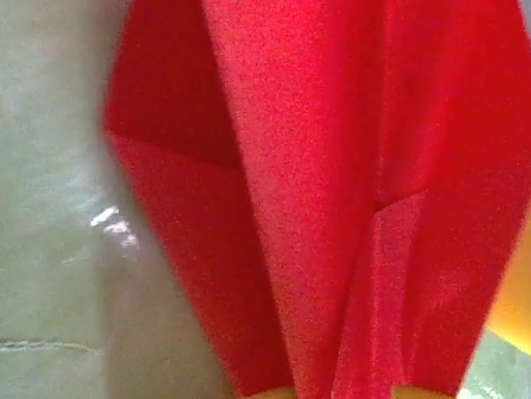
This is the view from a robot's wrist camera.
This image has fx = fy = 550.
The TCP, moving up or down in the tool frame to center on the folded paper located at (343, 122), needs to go 2 in up.
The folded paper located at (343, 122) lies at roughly 3 in from the camera.
